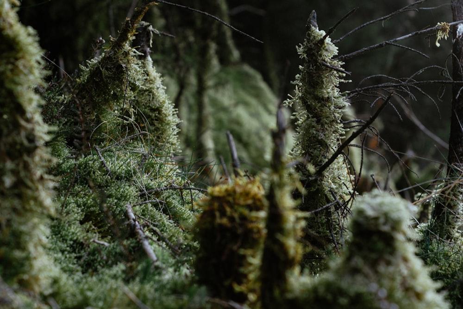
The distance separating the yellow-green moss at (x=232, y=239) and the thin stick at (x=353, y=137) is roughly 29.8 centimetres.
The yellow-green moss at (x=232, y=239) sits 73.9 centimetres from the camera.
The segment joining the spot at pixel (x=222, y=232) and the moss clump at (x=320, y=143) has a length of 35.7 centimetres.
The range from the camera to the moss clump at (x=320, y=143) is 100.9 centimetres.
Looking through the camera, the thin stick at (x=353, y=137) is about 87.3 centimetres away.
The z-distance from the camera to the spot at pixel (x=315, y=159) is 100.6 centimetres.
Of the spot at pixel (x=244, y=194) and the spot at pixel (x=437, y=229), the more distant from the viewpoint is the spot at pixel (x=437, y=229).
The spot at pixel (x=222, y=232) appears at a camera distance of 74.6 centimetres.
